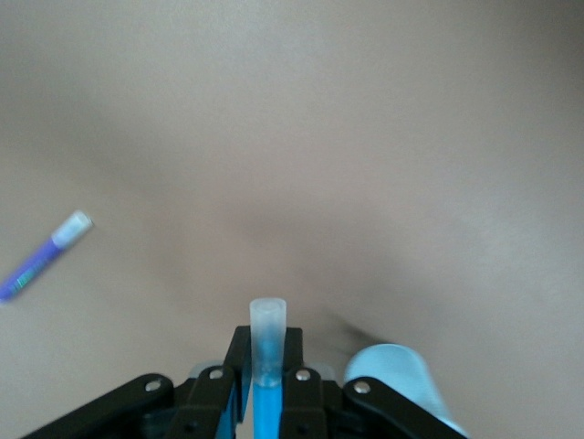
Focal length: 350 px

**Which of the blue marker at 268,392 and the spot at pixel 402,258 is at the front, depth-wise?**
The blue marker at 268,392.

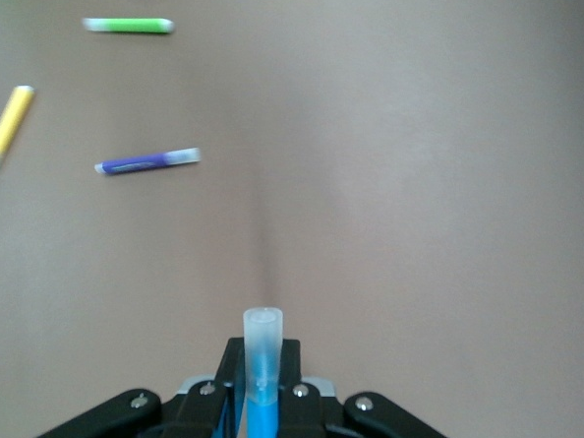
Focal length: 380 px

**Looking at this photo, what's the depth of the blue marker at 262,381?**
0.148 meters.

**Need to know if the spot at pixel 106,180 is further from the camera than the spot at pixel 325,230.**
Yes.

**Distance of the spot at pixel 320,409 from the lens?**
0.109 meters.

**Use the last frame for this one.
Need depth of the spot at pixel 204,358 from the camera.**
0.382 meters.

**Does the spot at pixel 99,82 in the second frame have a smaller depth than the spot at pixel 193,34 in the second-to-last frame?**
No.

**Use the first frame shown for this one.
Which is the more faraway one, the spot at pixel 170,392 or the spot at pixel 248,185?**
The spot at pixel 248,185.

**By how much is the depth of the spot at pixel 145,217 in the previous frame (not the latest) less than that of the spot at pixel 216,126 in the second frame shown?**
0.108 meters.

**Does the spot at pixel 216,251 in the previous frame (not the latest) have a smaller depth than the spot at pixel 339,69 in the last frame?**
Yes.

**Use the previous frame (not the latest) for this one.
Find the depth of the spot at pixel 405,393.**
0.288 meters.

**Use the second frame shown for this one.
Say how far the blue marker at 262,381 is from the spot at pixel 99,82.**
0.496 meters.

